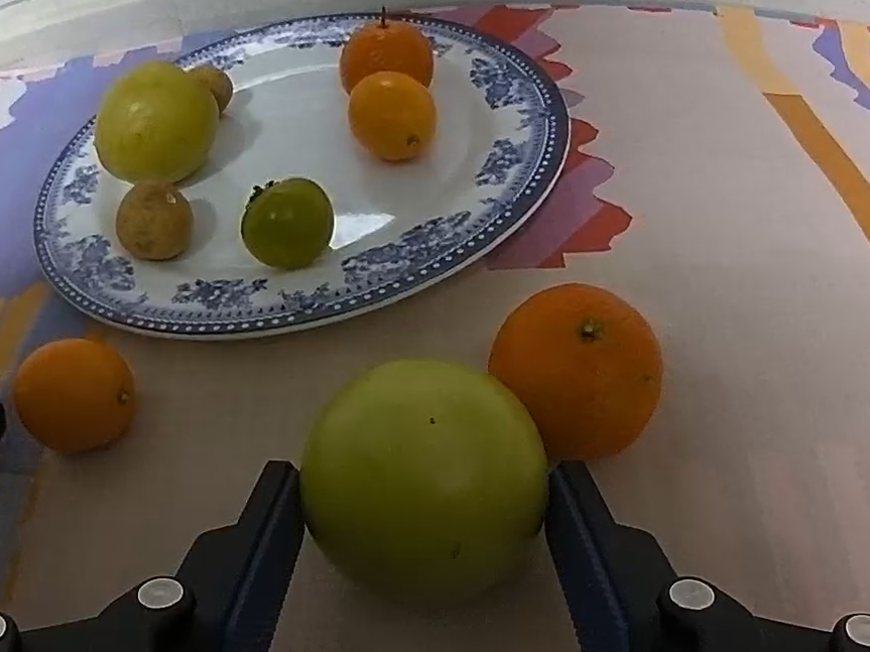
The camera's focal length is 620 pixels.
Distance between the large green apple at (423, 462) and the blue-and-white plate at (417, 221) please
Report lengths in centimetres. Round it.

Approximately 11cm.

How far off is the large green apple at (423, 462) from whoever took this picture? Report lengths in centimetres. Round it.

Approximately 10cm.

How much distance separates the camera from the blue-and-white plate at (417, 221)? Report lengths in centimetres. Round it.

Approximately 20cm.

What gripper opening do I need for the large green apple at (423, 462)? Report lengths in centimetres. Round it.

Approximately 4cm.

